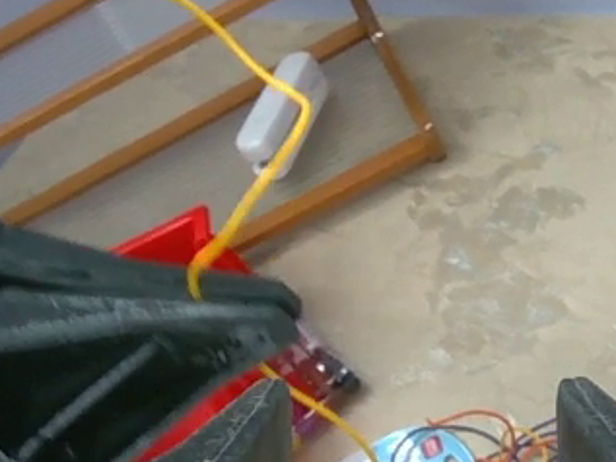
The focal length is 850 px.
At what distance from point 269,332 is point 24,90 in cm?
46.2

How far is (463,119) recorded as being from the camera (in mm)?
631

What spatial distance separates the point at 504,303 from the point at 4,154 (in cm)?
58.1

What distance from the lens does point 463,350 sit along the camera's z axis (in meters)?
0.500

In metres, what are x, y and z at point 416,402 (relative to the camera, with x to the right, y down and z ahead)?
(0.065, 0.102, 0.491)

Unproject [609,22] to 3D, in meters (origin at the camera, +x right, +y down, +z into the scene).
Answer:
(0.228, -0.158, 0.628)

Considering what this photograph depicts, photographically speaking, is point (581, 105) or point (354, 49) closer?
point (581, 105)

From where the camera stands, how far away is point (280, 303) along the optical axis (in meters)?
0.226

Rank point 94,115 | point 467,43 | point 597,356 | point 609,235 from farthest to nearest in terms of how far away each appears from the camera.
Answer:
point 94,115 > point 467,43 > point 609,235 > point 597,356

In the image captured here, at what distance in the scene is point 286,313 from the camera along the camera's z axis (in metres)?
0.224

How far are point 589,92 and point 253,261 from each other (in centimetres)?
27.2

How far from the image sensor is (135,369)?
0.224 metres

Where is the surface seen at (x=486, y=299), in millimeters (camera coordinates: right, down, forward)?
(112, 43, 516)

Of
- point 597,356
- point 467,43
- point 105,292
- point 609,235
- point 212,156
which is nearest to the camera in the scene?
point 105,292

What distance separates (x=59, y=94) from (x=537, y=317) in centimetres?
33.6

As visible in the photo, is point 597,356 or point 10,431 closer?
point 10,431

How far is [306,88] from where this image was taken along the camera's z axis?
0.667 m

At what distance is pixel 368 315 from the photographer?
1.812ft

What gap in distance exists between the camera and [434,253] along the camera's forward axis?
1.838 ft

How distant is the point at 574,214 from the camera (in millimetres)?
527

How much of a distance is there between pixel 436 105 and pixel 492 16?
10.4 cm

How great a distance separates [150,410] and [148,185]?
20.88 inches

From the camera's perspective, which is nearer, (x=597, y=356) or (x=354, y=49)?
(x=597, y=356)
